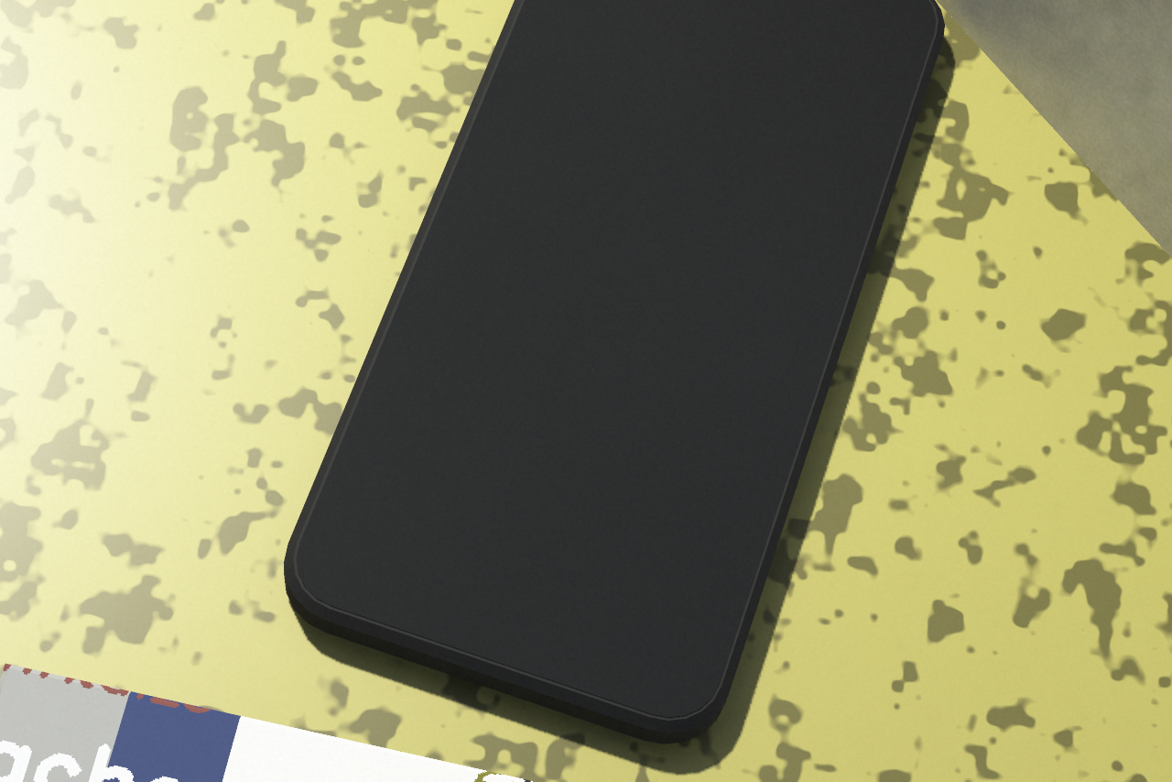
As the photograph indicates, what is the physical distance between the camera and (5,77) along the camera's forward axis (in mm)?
527

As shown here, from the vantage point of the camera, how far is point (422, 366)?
498 mm

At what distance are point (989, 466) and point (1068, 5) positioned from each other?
8.1cm

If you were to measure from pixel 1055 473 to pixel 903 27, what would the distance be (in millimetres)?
88

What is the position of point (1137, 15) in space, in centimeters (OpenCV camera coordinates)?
(9.2, -6.3, 49.9)

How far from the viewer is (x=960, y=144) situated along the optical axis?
537 millimetres

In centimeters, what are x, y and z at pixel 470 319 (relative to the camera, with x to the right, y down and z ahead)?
(-2.0, -1.2, 50.3)

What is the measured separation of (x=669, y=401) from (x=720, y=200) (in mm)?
41

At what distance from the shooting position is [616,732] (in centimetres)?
48.0

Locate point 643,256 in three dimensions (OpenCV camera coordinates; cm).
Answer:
(1.0, -2.3, 51.1)

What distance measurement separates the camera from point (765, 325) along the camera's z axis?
0.507 m

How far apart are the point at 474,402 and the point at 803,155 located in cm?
7.7

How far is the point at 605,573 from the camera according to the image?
0.483 metres

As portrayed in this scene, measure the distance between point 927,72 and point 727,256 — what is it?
55 millimetres

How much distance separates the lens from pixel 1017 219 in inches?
20.90

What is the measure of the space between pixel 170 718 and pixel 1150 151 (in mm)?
226

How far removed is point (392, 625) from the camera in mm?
476

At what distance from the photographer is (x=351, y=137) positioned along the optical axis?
20.75 inches
